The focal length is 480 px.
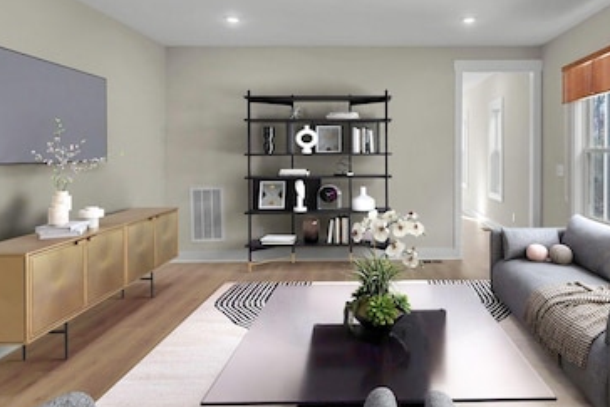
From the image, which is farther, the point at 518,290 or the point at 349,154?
the point at 349,154

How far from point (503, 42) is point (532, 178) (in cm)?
157

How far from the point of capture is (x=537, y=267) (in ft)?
11.0

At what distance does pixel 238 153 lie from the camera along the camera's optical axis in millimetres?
5597

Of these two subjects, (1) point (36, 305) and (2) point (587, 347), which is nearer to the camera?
(2) point (587, 347)

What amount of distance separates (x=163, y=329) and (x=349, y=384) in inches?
85.5

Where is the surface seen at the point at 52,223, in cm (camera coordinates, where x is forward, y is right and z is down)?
(334, -158, 11)

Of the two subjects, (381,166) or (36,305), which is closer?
(36,305)

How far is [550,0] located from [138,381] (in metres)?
3.91

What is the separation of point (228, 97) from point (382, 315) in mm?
3922

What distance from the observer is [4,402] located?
2.78 m

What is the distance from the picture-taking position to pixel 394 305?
2.25m

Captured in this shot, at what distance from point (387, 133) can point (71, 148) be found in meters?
3.08

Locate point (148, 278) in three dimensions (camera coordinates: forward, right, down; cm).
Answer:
(497, -147, 71)

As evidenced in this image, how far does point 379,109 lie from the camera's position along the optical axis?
17.6ft

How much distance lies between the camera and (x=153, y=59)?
17.3 feet

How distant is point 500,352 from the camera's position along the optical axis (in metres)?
2.01

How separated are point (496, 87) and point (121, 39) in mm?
5531

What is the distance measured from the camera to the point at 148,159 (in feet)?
17.3

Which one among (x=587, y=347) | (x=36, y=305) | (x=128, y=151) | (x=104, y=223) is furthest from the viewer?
(x=128, y=151)

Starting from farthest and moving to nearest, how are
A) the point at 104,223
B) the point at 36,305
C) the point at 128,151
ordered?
the point at 128,151
the point at 104,223
the point at 36,305

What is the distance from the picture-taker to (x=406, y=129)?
17.5 ft

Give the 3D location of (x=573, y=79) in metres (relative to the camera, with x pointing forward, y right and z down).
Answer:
(4.17, 2.57, -1.18)
